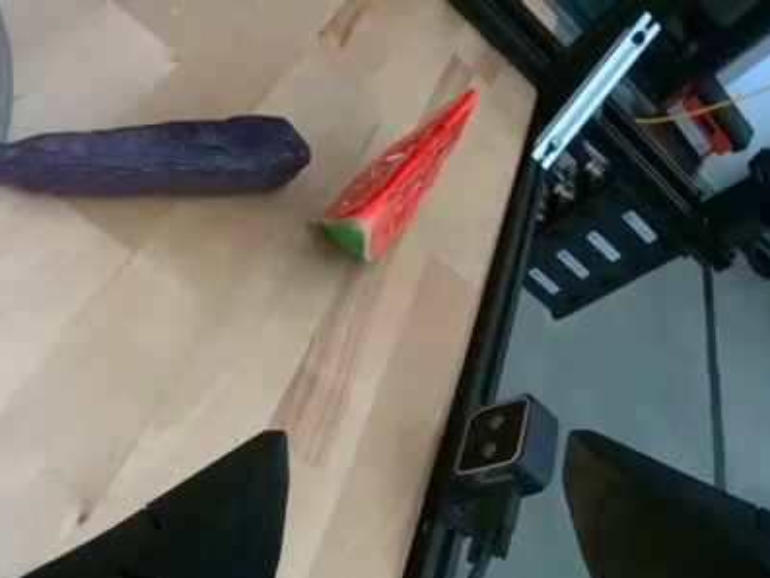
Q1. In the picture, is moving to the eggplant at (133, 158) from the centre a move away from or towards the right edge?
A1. away from

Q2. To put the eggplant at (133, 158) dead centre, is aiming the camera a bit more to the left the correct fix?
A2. yes

